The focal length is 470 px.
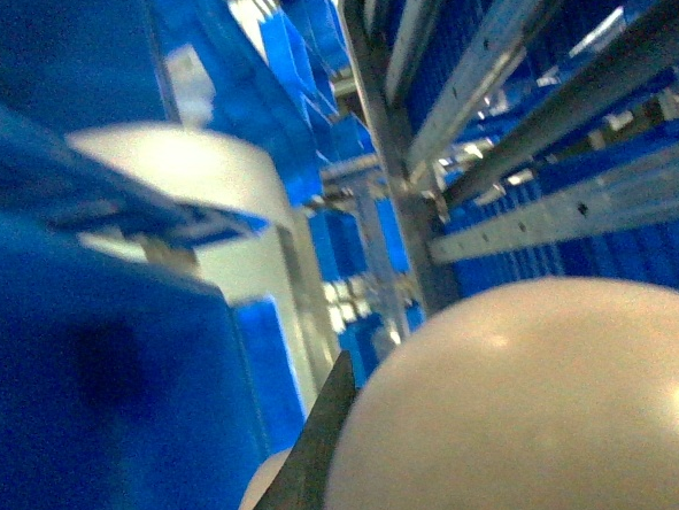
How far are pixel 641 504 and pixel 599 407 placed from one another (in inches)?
0.50

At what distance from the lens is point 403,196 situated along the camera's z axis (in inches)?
36.17

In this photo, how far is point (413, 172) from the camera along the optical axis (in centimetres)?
90.0

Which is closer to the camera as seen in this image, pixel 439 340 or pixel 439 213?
pixel 439 340

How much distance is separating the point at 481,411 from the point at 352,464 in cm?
2.6

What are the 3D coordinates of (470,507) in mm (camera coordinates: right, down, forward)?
(19, 37, 66)

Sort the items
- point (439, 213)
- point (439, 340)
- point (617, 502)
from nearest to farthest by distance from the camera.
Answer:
point (617, 502) → point (439, 340) → point (439, 213)

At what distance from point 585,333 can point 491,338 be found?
15 millimetres

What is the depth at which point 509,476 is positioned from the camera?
2.57 inches

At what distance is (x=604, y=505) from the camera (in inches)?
2.38

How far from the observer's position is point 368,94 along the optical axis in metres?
0.969

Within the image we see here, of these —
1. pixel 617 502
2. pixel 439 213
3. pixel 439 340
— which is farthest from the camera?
pixel 439 213

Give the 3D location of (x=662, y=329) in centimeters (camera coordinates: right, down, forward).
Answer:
(5.1, 1.2, 7.1)

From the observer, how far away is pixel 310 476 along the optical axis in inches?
3.30

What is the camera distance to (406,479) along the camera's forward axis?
0.072 metres

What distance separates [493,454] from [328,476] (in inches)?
1.25

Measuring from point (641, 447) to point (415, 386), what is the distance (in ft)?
0.112

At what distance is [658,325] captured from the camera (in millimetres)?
71

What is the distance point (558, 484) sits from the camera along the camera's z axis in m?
0.063

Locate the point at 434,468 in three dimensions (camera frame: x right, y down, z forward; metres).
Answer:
(0.015, 0.033, 0.070)

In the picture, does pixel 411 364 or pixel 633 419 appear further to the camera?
pixel 411 364
